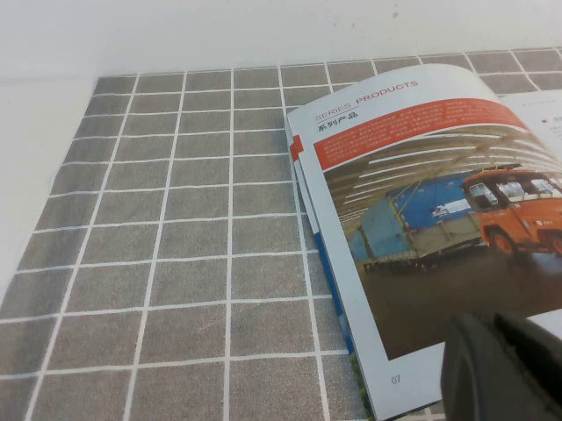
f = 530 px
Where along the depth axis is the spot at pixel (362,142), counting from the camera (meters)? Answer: 0.375
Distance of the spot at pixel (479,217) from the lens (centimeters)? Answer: 30.1
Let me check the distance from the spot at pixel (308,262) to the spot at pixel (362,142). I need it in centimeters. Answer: 10.3
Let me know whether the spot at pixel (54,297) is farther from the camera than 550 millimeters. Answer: No.
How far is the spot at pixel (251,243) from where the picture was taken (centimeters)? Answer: 34.3
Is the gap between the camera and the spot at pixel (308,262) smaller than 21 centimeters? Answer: No.
